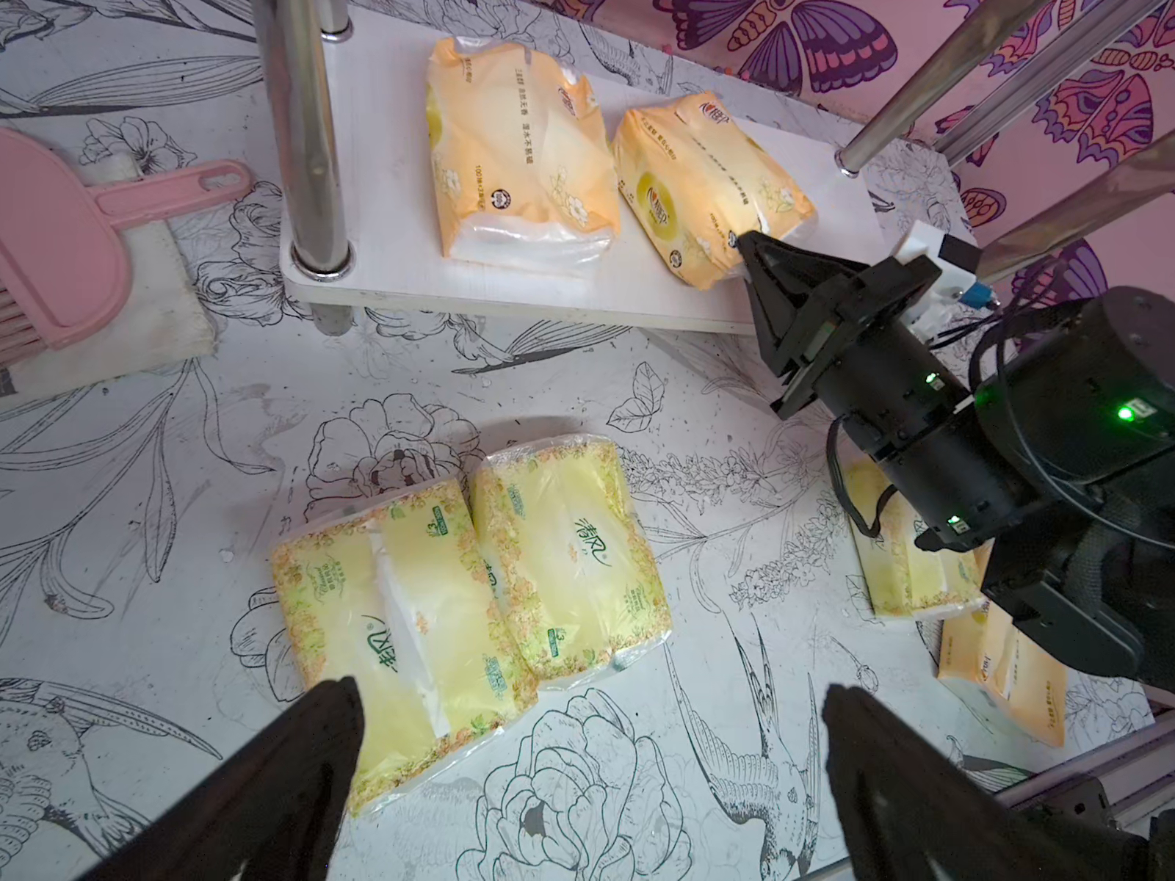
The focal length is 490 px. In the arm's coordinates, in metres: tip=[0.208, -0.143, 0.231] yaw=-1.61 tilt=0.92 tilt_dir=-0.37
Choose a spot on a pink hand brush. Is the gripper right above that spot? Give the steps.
Pink hand brush: at (22, 273)
Going straight down, the gripper lands at: (456, 669)
Error right in the picture ≈ -0.230 m
Error up in the picture ≈ 0.176 m
Picture right, in the arm's axes = (cos(yaw), sin(yaw)) = (cos(-1.61), sin(-1.61)) = (-0.039, -0.999)
Picture up, in the arm's axes = (-sin(yaw), cos(yaw)) = (0.999, -0.039)
Move = error right × picture right + error up × picture up = -0.230 × (-0.039, -0.999) + 0.176 × (0.999, -0.039) = (0.185, 0.223) m
New position = tip + move = (0.208, -0.143) + (0.185, 0.223) = (0.393, 0.080) m
Length of the move = √(0.185² + 0.223²) = 0.290 m
Lined up (within 0.02 m)? 0.290 ≥ 0.02, so no
